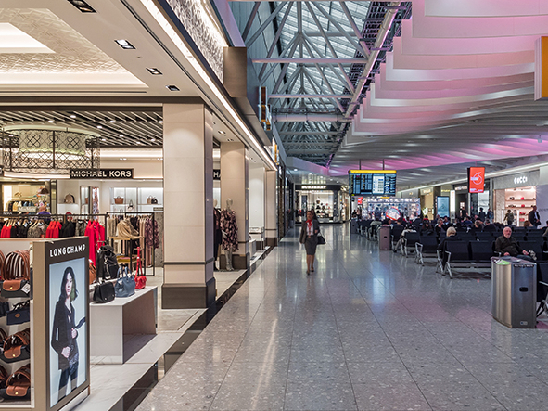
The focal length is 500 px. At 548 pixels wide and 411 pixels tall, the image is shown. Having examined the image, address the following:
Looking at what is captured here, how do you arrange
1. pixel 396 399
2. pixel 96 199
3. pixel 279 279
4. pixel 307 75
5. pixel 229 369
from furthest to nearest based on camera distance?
pixel 307 75 → pixel 96 199 → pixel 279 279 → pixel 229 369 → pixel 396 399

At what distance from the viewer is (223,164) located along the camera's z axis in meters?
16.3

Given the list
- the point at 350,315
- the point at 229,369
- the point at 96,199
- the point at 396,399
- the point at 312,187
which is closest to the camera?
the point at 396,399

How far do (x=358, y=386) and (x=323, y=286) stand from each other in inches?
270

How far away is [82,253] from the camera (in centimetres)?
493

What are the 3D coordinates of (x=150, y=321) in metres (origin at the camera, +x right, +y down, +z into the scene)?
(-1.73, 1.68, 7.50)

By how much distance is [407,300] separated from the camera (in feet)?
31.5

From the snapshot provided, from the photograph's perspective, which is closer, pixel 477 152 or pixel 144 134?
pixel 144 134

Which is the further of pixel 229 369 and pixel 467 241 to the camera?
pixel 467 241

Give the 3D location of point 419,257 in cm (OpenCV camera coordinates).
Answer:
(494, 176, 1635)

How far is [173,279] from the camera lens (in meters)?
9.57

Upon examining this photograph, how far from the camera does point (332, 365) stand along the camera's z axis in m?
5.61

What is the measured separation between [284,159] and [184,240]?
22.0 m

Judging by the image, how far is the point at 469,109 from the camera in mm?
12661

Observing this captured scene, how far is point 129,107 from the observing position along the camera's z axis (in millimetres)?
10015

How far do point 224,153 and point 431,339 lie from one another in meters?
10.7

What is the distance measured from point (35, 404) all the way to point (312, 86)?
2779 centimetres

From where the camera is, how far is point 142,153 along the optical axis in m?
21.0

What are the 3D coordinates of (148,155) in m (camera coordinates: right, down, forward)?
(-5.05, -2.06, 21.73)

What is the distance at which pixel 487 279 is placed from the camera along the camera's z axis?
40.5ft

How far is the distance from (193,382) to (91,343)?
1.80 metres

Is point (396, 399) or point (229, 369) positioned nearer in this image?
point (396, 399)

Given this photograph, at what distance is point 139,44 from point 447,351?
5.24 metres
